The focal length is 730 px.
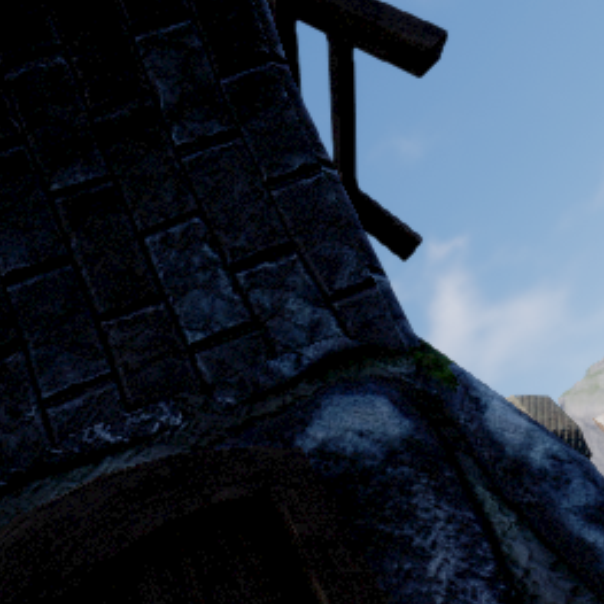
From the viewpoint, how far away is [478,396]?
1.54 m

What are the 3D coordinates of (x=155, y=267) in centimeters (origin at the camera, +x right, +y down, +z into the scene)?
(-36, -8, 174)

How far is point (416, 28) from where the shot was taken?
3434mm

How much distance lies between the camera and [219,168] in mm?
1843

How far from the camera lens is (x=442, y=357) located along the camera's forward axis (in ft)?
5.42

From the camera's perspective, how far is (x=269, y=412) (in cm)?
151

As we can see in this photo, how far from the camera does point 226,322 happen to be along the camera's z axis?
1668 millimetres

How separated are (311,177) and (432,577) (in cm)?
102

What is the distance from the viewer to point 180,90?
1.88 m

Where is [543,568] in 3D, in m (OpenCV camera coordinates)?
(0.39, 0.44, 1.25)

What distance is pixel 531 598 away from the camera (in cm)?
121

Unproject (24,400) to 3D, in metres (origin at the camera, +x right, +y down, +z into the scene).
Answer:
(-0.62, 0.22, 1.54)

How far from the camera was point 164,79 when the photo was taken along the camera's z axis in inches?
73.5
